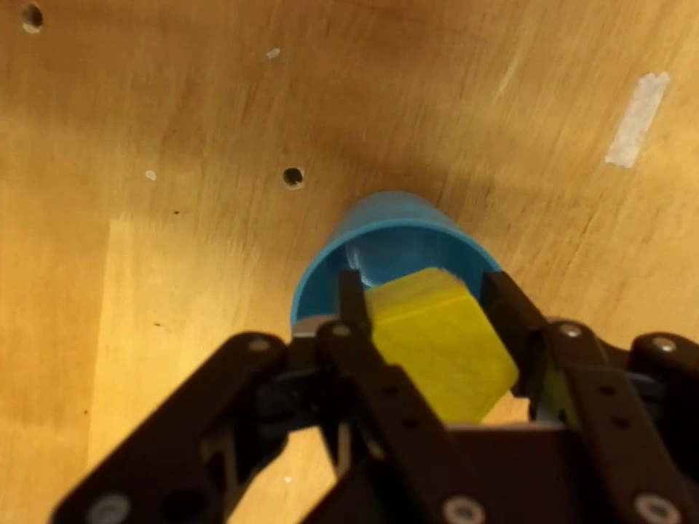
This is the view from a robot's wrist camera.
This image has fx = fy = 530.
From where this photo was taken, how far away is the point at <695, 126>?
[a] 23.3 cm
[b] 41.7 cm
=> [a]
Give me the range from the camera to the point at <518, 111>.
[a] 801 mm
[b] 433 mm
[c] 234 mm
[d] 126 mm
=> [c]
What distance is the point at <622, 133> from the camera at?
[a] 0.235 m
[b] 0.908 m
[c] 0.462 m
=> [a]
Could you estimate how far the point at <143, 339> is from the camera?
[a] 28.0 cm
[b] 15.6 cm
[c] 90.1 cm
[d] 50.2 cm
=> [a]
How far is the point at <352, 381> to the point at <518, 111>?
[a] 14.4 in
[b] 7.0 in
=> [b]
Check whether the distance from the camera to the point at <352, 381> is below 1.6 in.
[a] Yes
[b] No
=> [b]
